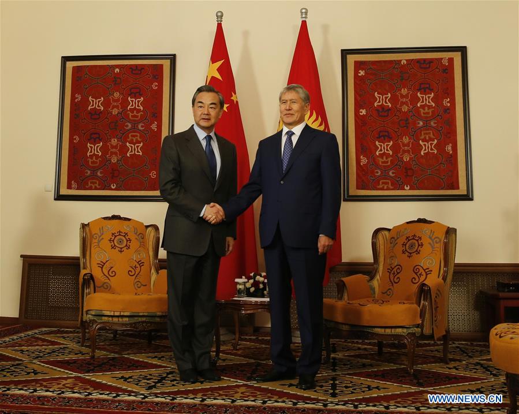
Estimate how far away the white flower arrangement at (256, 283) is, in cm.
407.4
